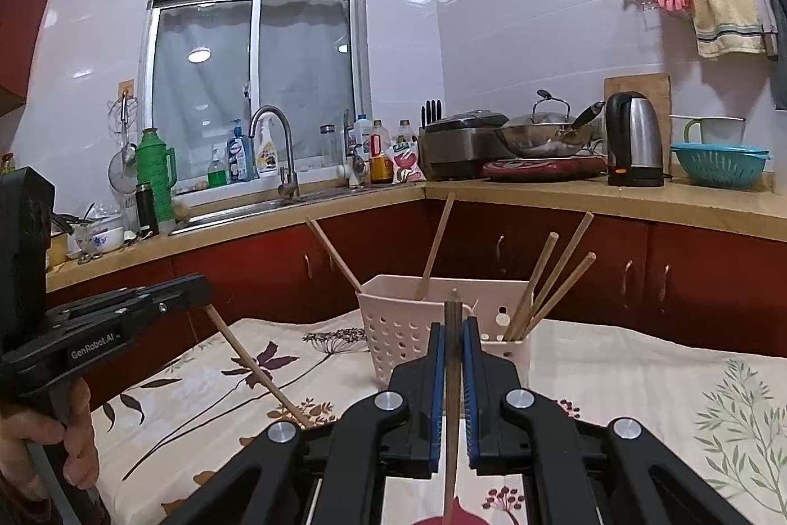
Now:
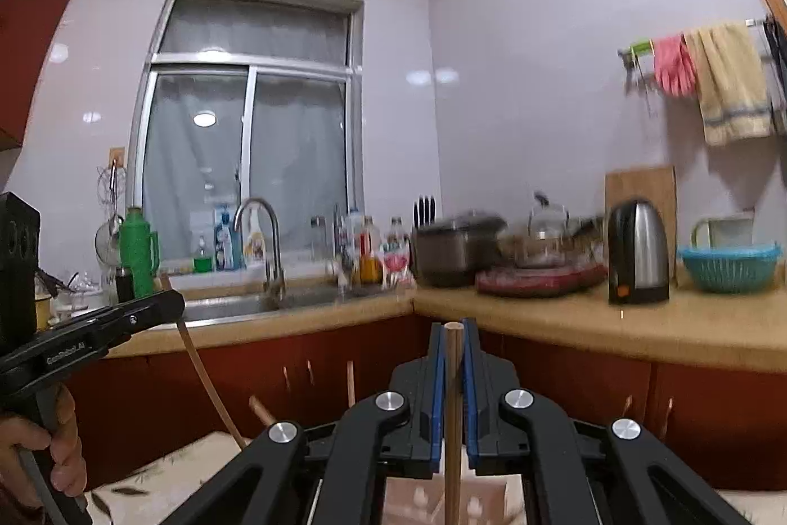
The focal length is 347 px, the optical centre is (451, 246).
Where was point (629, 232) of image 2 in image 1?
[624, 118]
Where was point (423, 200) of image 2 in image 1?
[430, 103]
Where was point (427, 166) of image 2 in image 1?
[431, 75]
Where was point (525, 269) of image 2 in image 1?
[529, 157]
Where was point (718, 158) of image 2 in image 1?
[711, 71]
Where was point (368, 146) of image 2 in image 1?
[374, 57]
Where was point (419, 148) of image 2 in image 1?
[424, 59]
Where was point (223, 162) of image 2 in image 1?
[231, 82]
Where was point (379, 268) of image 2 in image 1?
[389, 166]
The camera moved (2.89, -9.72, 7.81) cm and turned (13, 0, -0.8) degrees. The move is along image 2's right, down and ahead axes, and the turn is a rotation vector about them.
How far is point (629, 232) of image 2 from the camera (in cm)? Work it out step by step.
Same point in image 1: (624, 118)
Lens distortion: too large to triangulate
Depth by eye ~ 65.3 cm
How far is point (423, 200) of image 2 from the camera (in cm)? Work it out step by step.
Same point in image 1: (430, 103)
Lens distortion: too large to triangulate
Depth by eye ~ 140.2 cm
